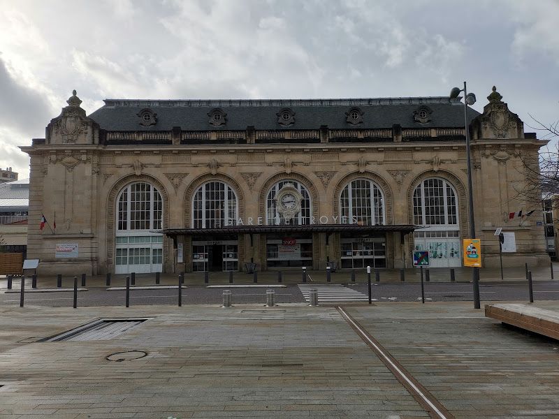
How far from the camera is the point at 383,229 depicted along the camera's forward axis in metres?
31.2

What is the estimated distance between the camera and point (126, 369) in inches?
240

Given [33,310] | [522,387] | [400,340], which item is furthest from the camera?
[33,310]

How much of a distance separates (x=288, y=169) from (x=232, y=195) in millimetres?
5401

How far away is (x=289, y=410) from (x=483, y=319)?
7308 mm

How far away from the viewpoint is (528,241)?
33125mm

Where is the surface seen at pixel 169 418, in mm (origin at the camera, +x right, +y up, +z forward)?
(-1175, -2234, 4250)

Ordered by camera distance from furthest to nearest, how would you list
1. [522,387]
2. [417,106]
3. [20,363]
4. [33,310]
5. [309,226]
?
[417,106] → [309,226] → [33,310] → [20,363] → [522,387]

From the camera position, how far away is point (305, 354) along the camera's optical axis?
6.85 metres

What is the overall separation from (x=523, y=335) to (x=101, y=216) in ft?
106

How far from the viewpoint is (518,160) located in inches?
1324

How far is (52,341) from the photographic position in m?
8.16

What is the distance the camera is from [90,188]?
109 ft

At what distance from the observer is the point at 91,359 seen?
21.9ft

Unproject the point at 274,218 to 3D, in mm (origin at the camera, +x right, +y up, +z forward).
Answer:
(-449, -749, 34125)

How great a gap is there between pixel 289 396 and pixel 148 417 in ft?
5.47

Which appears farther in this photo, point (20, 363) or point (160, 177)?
point (160, 177)

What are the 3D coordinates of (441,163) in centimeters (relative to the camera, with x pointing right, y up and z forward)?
(1387, 398, 3412)

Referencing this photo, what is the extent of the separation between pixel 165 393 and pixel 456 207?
1334 inches

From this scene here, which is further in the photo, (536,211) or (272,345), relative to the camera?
(536,211)

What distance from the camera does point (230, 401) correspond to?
479 centimetres

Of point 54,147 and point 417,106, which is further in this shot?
point 417,106

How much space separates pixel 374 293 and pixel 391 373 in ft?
40.7
